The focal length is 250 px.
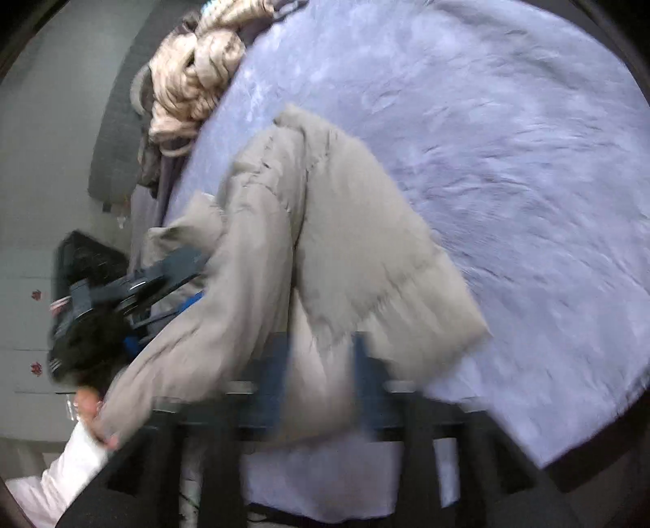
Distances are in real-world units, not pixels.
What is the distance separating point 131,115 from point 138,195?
1.807 ft

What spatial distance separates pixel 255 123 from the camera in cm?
33.5

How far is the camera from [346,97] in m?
0.215

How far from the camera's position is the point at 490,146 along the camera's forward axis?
11.7cm

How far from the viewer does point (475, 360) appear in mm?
126

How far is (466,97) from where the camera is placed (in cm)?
12.5

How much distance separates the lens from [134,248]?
1174 mm

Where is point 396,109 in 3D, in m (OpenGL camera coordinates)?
(0.069, 0.146, -0.176)

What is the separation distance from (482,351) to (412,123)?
0.581 ft

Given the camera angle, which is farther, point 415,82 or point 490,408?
point 415,82

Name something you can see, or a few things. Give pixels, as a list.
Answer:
- black bag (85,260)
- jacket (333,244)

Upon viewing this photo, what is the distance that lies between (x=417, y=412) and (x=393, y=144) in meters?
0.194

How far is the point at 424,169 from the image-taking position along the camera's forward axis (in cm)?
15.9

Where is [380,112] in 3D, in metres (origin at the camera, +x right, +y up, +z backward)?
(0.057, 0.150, -0.189)

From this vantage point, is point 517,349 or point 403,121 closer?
point 517,349

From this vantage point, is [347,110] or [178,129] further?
[178,129]

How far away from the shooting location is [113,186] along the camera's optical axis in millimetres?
1283

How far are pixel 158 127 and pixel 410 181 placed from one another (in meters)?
0.639
